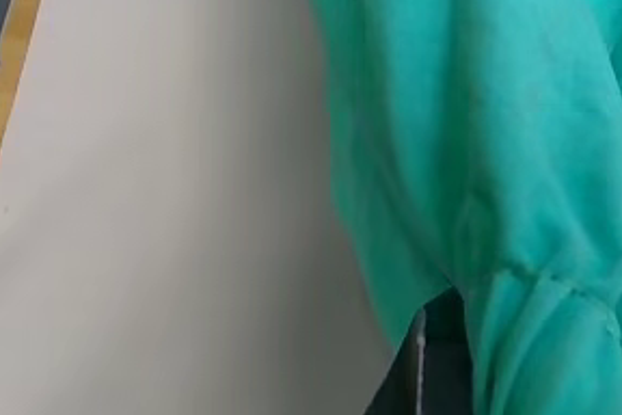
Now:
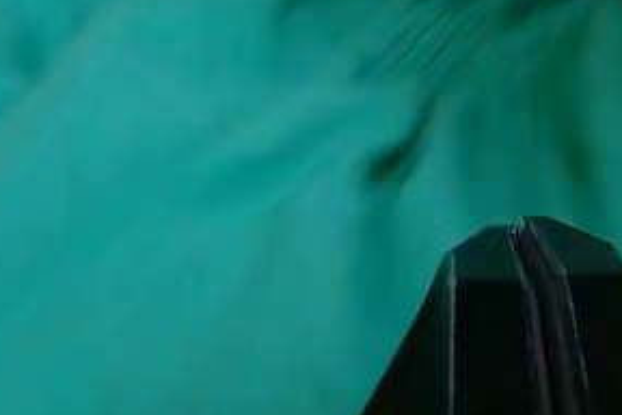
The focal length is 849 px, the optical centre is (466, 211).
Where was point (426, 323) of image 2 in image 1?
on the gripper
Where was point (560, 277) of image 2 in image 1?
on the gripper
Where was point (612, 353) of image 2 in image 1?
on the gripper
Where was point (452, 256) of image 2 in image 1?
on the gripper
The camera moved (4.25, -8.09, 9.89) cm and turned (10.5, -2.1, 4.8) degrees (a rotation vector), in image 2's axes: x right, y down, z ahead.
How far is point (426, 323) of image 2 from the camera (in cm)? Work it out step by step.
Match in image 1: it moves with the camera, so can't triangulate
Depth by eye ≈ 7.3 cm
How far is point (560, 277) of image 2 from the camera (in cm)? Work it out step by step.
Match in image 1: it moves with the camera, so can't triangulate
Depth by eye ≈ 7.4 cm
